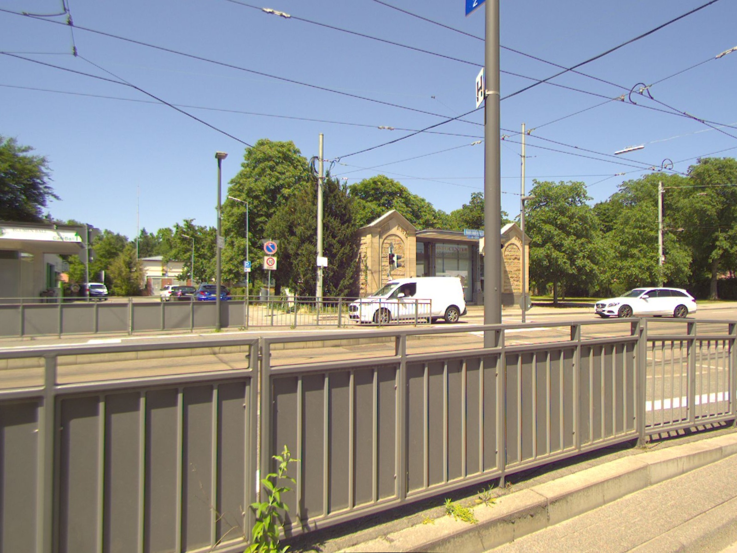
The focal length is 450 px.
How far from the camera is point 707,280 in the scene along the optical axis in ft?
152

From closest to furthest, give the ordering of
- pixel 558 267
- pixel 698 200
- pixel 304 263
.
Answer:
1. pixel 304 263
2. pixel 558 267
3. pixel 698 200

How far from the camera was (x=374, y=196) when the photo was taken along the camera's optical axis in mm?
45481

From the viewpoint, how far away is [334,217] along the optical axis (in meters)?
24.0

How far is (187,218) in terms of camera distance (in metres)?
58.8

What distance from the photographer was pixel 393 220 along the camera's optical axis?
24939mm

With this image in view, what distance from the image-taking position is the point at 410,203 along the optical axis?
4708 cm

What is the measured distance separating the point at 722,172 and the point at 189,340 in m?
50.9

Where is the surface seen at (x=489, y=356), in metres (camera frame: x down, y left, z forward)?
(1.59, -2.49, 9.20)

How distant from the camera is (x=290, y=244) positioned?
23.5 m

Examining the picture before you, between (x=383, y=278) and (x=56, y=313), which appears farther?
(x=383, y=278)

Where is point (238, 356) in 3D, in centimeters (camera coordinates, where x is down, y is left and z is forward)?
(158, 264, 941)

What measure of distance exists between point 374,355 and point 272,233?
1787 centimetres

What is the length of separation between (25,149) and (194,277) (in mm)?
35057

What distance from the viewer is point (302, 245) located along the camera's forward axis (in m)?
23.3

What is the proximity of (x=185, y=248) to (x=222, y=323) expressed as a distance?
50299 mm

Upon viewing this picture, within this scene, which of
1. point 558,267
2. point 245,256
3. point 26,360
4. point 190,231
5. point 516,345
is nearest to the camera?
point 26,360

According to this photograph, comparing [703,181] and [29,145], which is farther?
[703,181]

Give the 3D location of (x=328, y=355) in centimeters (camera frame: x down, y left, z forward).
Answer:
(156, 81, 940)

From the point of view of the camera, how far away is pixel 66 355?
882 cm

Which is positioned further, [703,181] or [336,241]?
[703,181]

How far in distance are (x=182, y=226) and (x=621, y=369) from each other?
6035 centimetres

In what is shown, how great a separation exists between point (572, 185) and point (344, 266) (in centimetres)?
1983
